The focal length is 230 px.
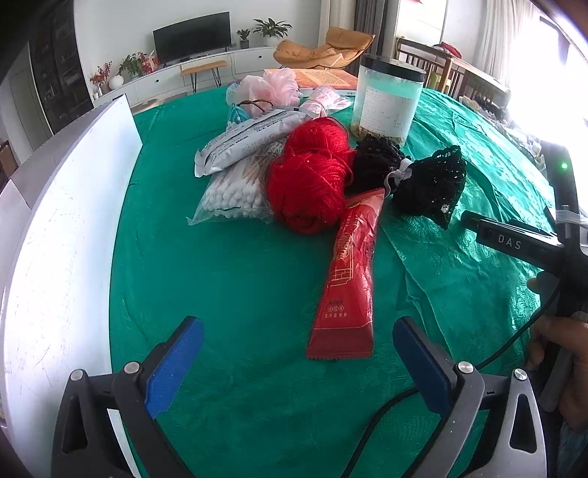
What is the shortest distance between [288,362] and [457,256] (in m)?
0.165

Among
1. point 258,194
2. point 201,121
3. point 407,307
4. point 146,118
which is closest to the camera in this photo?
point 407,307

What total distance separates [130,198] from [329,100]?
29.6cm

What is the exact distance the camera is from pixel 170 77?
5.715 ft

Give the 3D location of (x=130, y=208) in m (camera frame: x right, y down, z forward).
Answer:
(-0.172, -0.035, 0.196)

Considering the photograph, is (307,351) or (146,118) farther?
(146,118)

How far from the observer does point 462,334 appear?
12.4 cm

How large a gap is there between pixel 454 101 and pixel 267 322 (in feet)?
2.753

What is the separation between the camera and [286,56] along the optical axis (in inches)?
57.41

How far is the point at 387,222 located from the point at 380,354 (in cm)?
10.9

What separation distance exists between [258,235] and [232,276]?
0.127 feet

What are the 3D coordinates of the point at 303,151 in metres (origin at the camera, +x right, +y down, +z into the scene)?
(0.007, -0.066, 0.164)

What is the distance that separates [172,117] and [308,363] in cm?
42.8

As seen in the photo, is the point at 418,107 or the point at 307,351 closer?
the point at 307,351

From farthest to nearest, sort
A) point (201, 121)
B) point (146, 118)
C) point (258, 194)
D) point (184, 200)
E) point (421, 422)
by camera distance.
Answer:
point (146, 118) > point (201, 121) > point (184, 200) > point (258, 194) > point (421, 422)

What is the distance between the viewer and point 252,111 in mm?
240

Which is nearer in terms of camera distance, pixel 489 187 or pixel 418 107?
pixel 489 187

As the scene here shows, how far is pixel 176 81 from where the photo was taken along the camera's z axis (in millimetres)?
1801

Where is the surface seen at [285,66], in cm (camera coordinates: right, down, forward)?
(-7.1, -142.1, 149.2)

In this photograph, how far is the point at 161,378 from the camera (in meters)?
0.061

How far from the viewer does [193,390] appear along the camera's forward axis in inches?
4.18

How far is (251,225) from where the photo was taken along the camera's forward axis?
0.181 m

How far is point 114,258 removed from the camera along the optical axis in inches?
6.31
